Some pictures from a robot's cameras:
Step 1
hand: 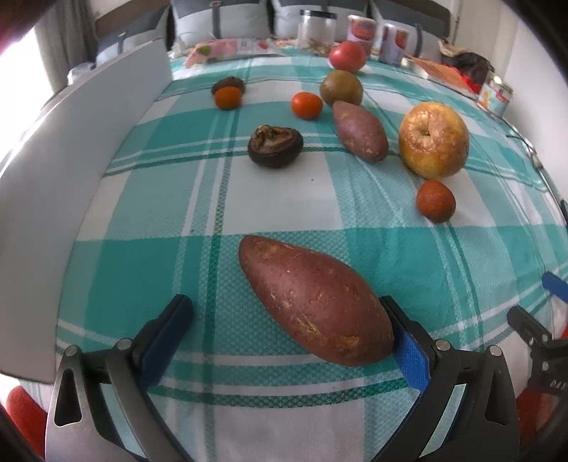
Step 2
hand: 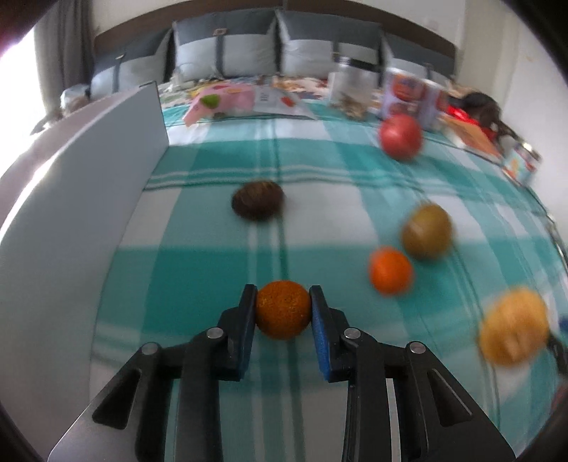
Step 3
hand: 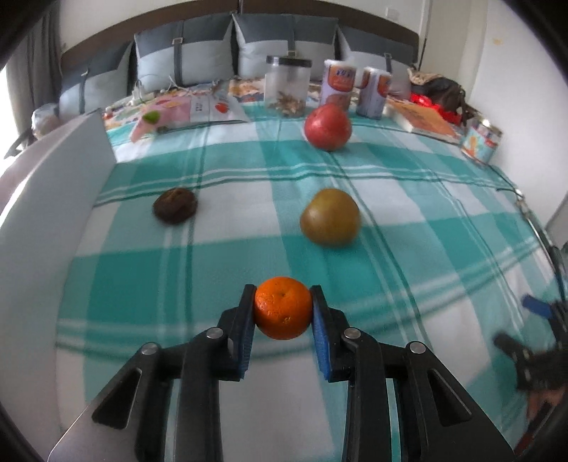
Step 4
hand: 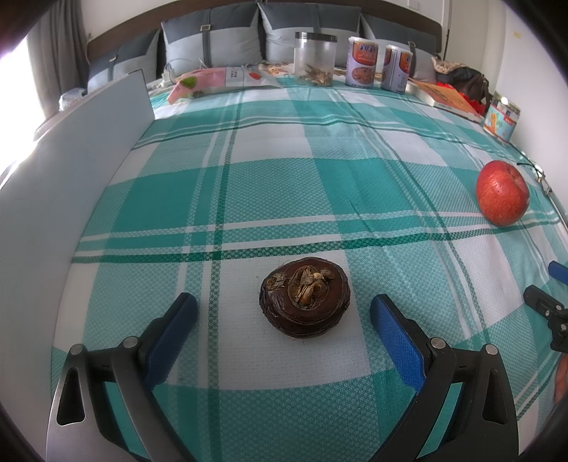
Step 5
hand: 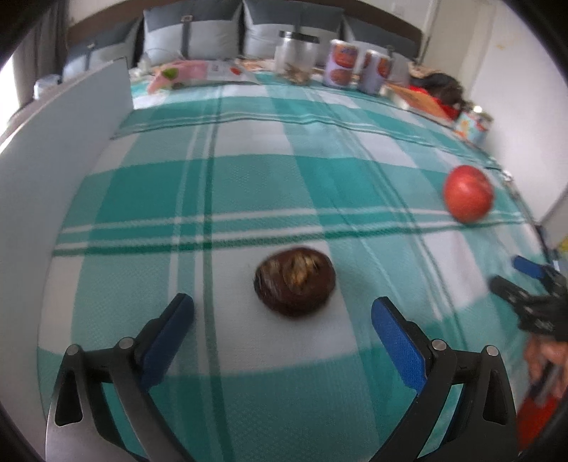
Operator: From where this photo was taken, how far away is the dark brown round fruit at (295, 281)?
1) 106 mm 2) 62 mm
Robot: 1
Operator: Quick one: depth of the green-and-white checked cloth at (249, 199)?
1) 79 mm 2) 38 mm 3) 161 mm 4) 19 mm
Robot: 3
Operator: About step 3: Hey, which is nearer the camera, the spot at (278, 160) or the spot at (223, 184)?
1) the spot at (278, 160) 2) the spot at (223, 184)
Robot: 2
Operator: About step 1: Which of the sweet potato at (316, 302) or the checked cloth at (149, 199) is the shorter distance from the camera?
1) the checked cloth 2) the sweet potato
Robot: 2
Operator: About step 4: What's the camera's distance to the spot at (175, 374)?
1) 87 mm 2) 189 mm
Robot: 1
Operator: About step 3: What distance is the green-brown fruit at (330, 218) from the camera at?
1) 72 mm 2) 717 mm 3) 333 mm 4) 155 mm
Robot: 4
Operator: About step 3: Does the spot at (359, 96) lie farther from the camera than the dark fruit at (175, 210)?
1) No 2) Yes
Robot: 2
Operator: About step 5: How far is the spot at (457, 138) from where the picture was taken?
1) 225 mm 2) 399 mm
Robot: 2
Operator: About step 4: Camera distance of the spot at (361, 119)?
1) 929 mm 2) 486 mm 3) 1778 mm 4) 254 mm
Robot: 4
